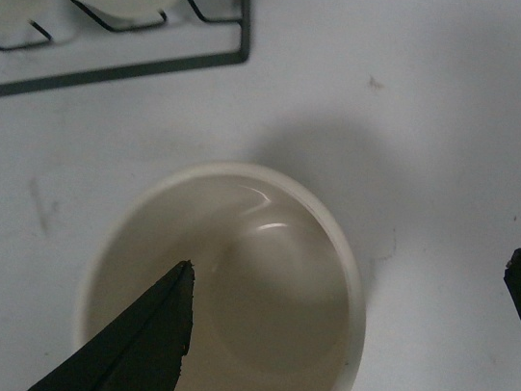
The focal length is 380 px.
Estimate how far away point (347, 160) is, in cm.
21.4
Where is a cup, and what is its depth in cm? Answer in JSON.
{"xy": [277, 335], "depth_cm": 19.5}
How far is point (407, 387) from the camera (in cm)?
18.0
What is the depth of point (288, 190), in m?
0.14
